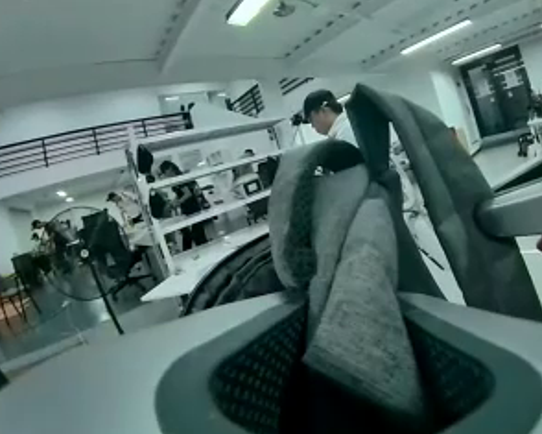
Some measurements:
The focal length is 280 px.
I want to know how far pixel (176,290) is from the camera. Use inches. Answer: around 66.7 in
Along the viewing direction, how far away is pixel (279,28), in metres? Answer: around 2.953 m
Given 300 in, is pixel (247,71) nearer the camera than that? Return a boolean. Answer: true
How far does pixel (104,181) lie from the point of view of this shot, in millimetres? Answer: around 4815 mm
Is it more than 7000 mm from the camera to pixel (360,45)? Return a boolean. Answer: false
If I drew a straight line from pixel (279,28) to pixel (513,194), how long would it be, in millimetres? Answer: around 3635 mm
